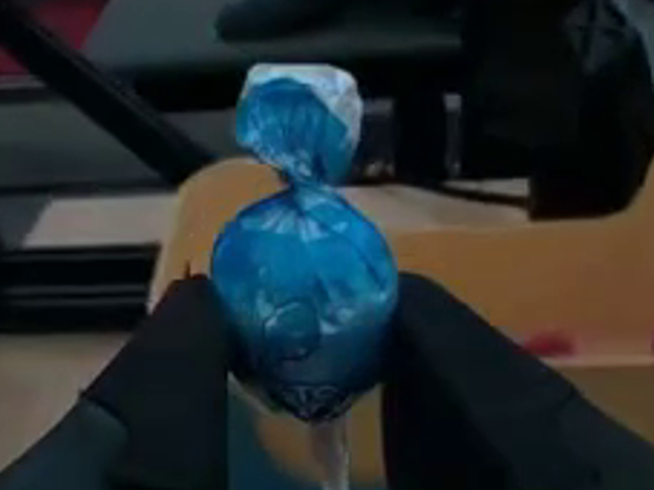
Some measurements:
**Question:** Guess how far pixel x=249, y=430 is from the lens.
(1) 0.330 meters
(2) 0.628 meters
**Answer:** 1

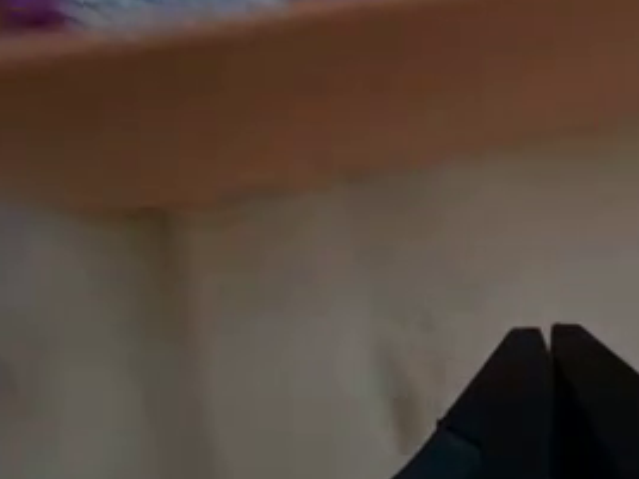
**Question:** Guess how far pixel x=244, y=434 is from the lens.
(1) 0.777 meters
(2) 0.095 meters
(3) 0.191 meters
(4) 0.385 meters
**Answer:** 3

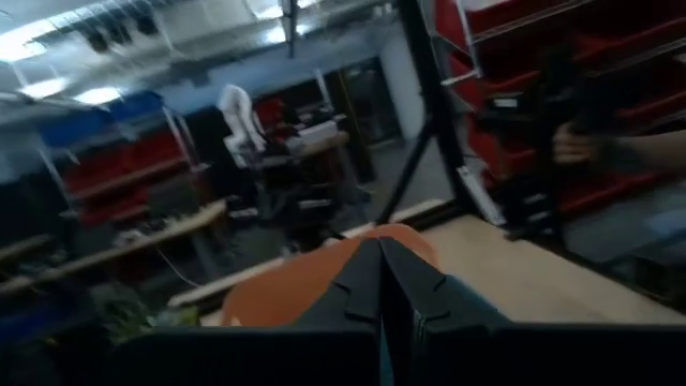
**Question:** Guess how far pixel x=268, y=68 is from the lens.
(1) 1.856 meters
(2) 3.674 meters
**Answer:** 2

